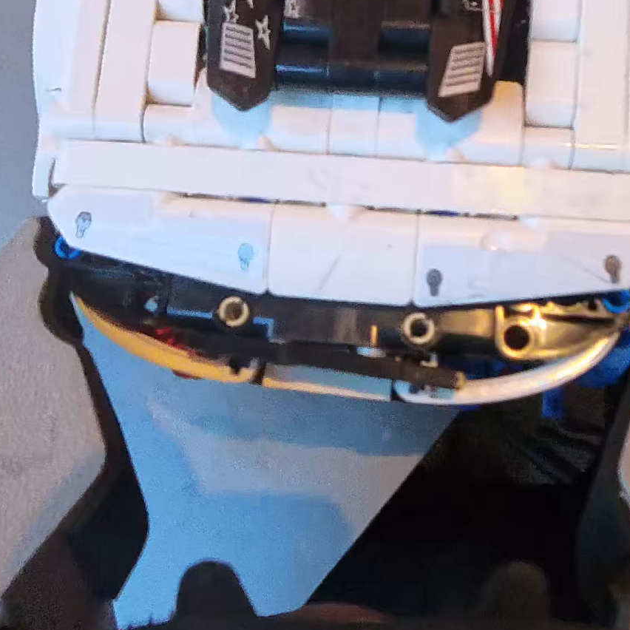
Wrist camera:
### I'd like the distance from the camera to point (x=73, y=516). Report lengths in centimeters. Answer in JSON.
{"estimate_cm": 7.1}

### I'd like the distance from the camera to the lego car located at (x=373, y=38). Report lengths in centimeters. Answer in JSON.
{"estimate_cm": 9.6}

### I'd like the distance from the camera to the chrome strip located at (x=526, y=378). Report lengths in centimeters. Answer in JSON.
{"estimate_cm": 11.0}

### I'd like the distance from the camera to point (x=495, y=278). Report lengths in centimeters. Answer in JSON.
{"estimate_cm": 10.0}

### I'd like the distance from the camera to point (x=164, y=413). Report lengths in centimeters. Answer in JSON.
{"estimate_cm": 18.5}

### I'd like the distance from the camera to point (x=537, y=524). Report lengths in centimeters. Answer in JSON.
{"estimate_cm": 21.6}

